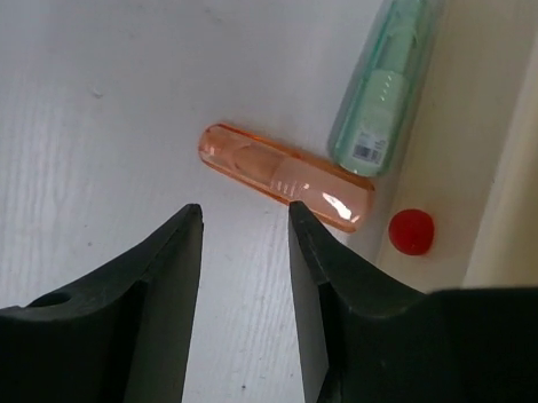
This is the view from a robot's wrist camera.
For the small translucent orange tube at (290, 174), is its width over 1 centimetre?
Yep
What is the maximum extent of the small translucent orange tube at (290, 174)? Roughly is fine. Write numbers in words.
Eight centimetres
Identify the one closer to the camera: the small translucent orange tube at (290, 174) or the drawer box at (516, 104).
The drawer box
